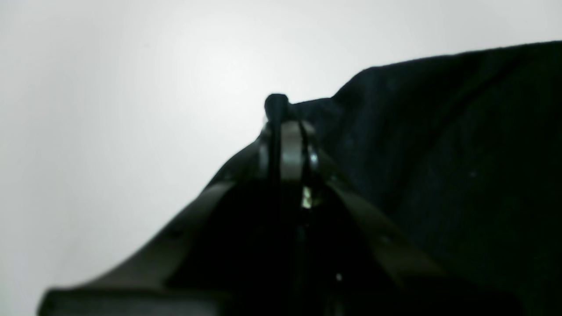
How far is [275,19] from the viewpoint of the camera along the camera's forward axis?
0.485 feet

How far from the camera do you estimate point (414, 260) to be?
0.055 m

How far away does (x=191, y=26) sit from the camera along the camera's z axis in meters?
0.146
